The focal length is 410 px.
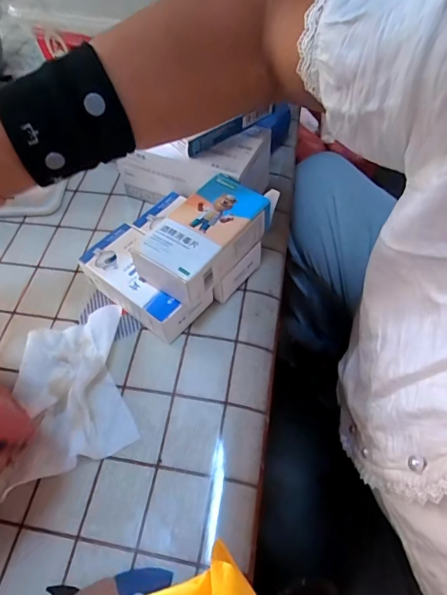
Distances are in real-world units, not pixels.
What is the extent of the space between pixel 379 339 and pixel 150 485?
0.185m

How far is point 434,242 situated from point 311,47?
0.395 ft

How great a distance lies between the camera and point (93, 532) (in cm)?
26.5

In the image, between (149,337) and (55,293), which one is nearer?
(149,337)

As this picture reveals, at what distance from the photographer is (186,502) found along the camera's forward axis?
27.1 centimetres

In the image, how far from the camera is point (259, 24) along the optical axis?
0.219m

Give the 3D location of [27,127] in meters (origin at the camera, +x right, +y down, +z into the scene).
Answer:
(-0.108, -0.094, 0.225)

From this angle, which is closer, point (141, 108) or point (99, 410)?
point (141, 108)

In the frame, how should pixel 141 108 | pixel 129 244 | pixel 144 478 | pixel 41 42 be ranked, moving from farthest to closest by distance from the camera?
pixel 41 42 → pixel 129 244 → pixel 144 478 → pixel 141 108

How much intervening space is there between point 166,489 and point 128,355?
10.5 cm

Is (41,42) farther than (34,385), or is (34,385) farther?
(41,42)

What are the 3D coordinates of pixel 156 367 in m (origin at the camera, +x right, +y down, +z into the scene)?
(-0.053, 0.055, 0.321)

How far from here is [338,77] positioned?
206mm

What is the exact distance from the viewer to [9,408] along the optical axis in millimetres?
255

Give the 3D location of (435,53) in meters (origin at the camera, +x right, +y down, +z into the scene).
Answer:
(0.089, -0.102, 0.171)

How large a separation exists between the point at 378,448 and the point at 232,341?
129 mm

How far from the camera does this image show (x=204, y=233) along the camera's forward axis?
0.988 ft

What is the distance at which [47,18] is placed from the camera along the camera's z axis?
17.72 inches

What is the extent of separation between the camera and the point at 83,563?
0.839 ft

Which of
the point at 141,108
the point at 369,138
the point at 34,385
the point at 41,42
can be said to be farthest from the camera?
the point at 41,42

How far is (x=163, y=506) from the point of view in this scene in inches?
10.69

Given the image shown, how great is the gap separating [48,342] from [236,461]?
17.7 centimetres

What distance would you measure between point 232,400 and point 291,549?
1.666 ft
